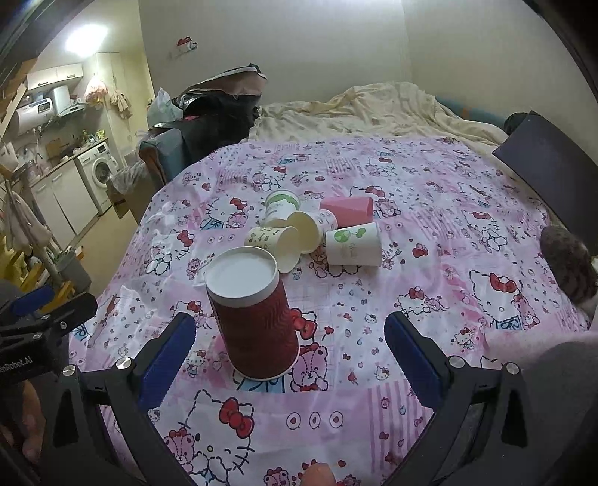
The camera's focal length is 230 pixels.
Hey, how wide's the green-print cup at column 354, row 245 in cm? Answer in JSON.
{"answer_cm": 8.0}

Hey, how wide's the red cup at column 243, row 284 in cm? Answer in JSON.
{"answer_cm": 6.2}

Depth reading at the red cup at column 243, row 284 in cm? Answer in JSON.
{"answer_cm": 16.7}

